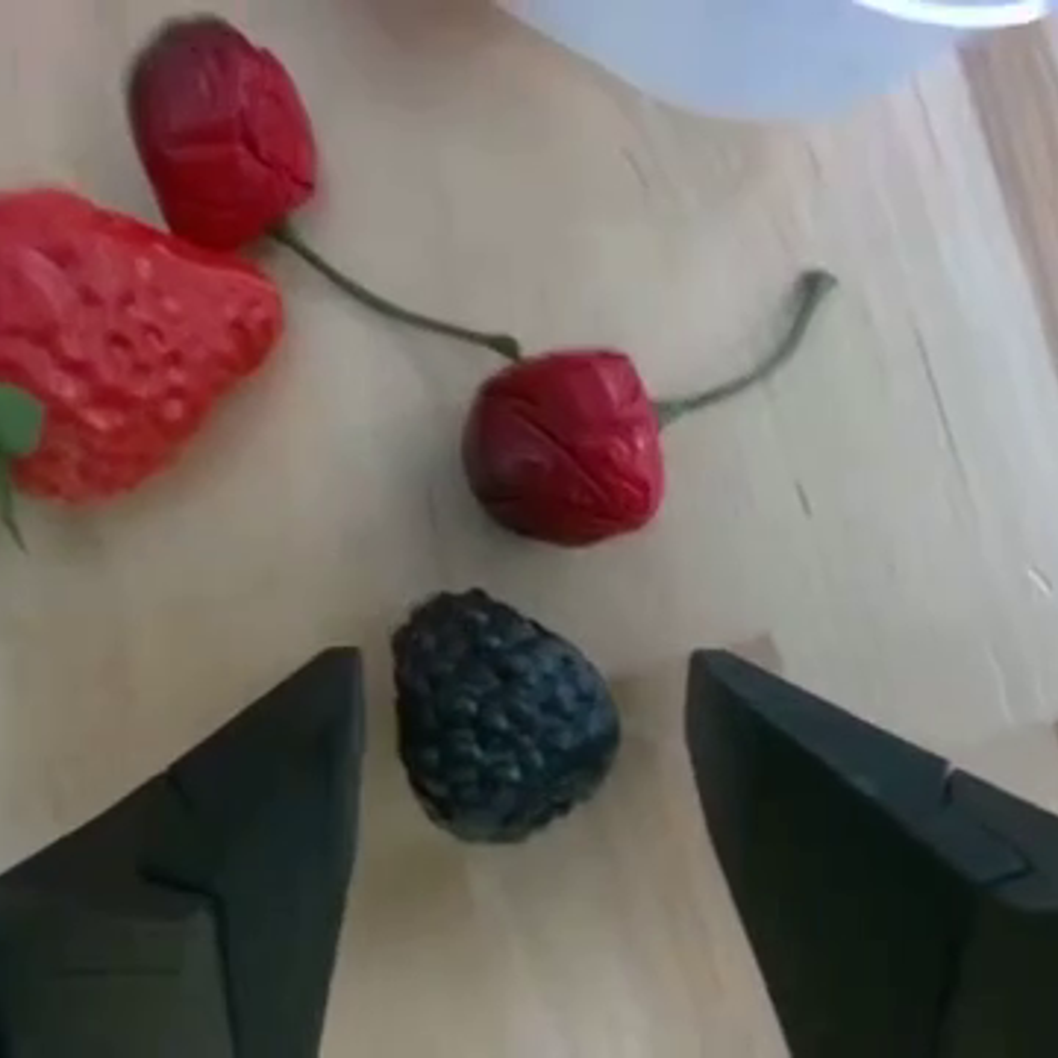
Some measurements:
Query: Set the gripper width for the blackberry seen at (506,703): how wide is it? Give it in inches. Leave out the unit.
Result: 1
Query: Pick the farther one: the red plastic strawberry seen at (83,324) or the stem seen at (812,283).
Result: stem
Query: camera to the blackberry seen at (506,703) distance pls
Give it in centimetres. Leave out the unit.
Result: 10
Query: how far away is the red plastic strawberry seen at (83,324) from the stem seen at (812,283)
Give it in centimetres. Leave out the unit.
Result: 9
